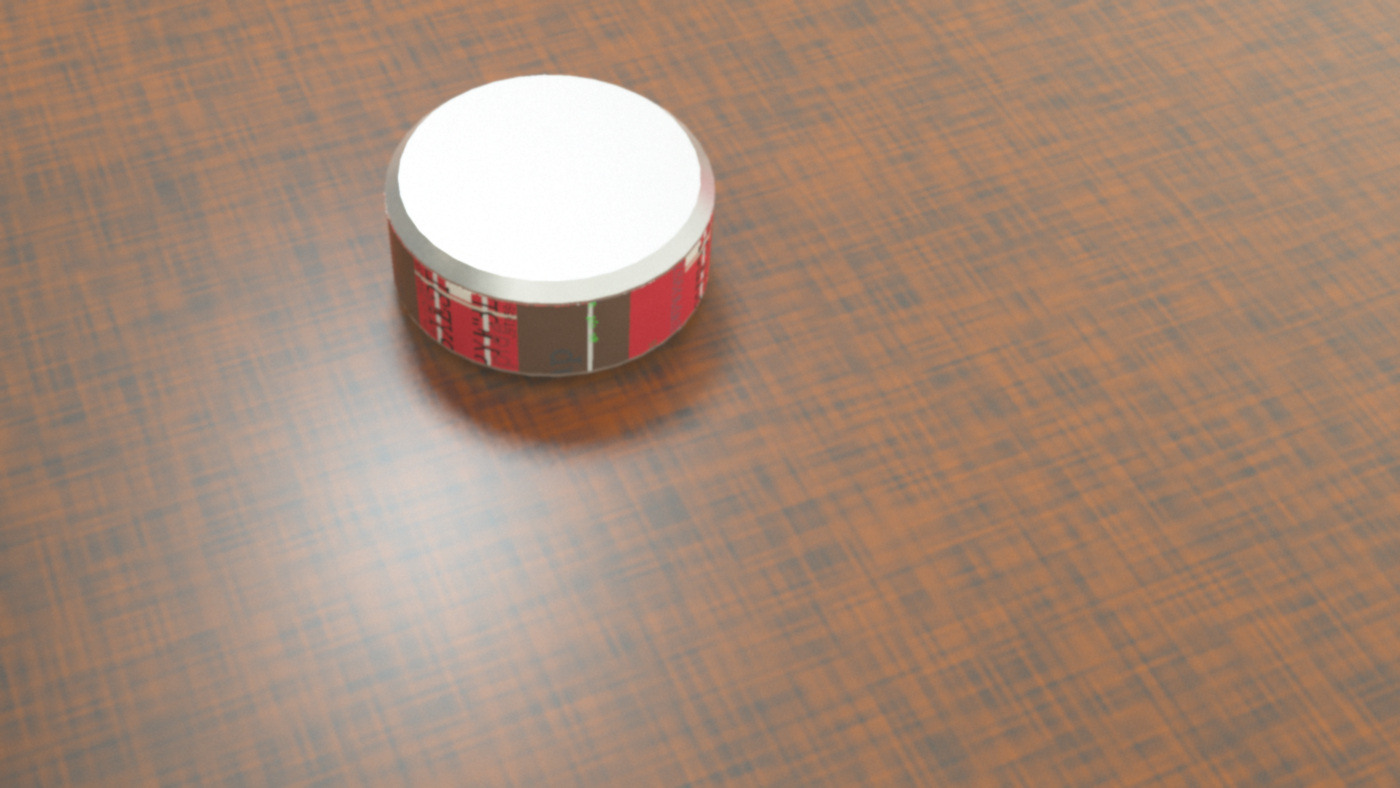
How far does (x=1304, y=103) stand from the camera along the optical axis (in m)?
0.58

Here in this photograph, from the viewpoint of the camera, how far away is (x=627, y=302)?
471 millimetres

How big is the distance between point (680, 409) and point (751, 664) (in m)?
0.08

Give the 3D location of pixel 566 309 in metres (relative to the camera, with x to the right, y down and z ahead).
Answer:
(-0.033, -0.021, 0.466)

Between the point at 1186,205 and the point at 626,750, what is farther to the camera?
the point at 1186,205

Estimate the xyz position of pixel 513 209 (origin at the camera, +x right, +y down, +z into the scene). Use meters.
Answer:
(-0.047, -0.046, 0.479)

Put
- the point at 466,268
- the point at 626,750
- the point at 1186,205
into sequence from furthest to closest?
1. the point at 1186,205
2. the point at 466,268
3. the point at 626,750

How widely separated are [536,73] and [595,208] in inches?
4.04

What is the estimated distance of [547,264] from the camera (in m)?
0.47

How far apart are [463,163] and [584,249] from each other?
0.04 meters

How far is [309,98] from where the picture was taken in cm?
55.6

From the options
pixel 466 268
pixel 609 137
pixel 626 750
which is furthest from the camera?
pixel 609 137

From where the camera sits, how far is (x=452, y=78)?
22.23 inches

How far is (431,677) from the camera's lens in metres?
0.43

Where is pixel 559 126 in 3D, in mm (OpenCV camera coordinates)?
(-37, -70, 500)

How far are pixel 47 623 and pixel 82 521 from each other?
1.15 inches

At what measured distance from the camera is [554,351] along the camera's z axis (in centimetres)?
47.7

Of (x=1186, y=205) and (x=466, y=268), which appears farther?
(x=1186, y=205)

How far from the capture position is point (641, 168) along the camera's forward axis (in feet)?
1.61

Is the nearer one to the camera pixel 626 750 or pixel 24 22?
pixel 626 750

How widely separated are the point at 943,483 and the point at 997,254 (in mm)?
84

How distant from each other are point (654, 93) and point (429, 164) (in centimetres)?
9.9

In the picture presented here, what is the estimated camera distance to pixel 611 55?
1.887 feet
